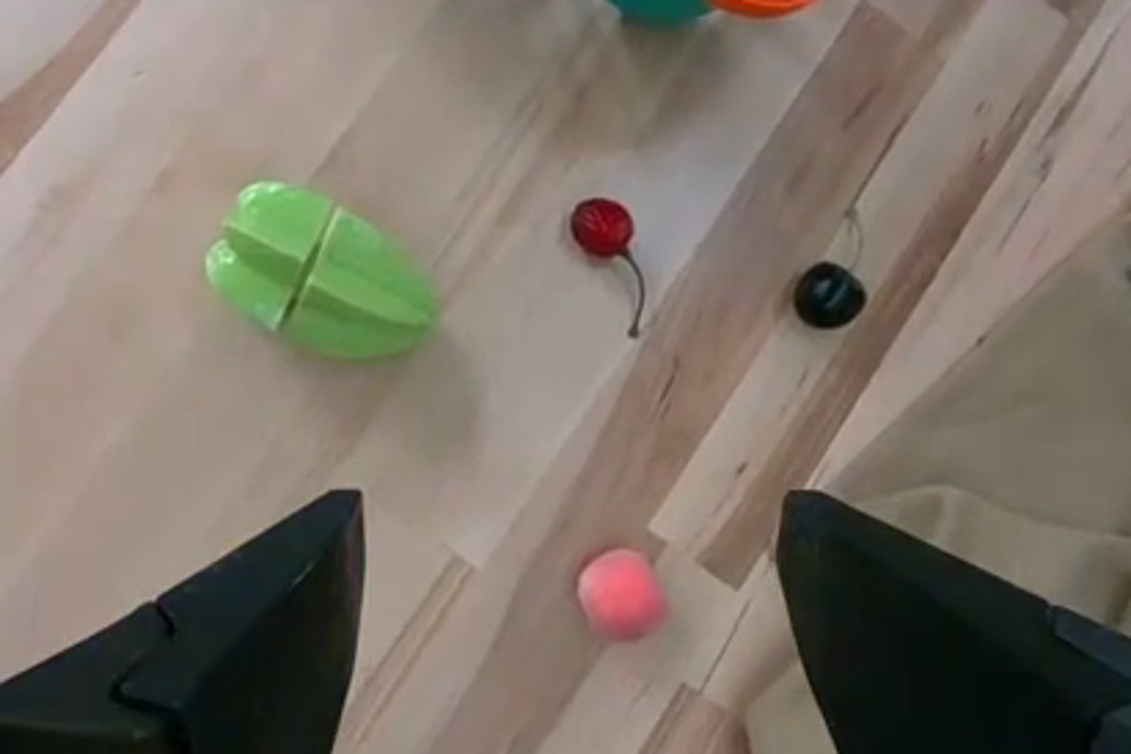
> Imagine sliding the red cherry located at (601, 229) to where the dark ball located at (826, 293) is: how far left/right, up/down and forward/back does it go, by the camera's axes? Use centimetres. Use signs: + is right and up and forward.
8.7, -2.3, 0.7
> Regarding the picture, is the pink ball located at (620, 598) down or up from the red cherry?
down
> Which horizontal direction in the frame leads the pink ball located at (620, 598) to the dark ball located at (826, 293)?
right
> Looking at the gripper camera image, is the dark ball located at (826, 293) narrower than 5.6 centimetres? Return a boolean.
true
